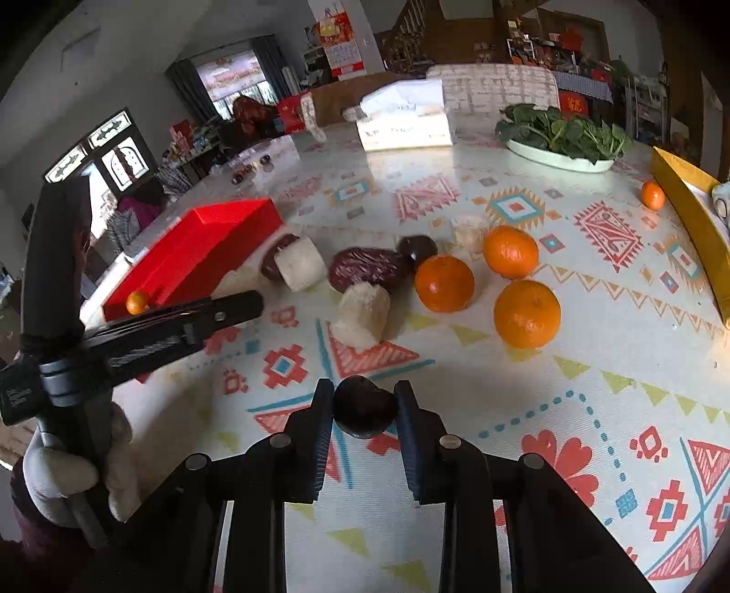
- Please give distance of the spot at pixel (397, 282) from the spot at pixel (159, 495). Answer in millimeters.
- Roughly 154 millimeters.
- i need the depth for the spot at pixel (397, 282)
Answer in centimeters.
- It's about 16.5 centimeters away.
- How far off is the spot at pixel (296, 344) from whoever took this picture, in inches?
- It's 7.1 inches away.
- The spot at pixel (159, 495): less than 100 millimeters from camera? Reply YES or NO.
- YES
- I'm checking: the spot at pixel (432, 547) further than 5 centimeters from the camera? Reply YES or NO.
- YES
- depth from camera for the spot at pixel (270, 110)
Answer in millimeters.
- Estimated at 2847 millimeters.
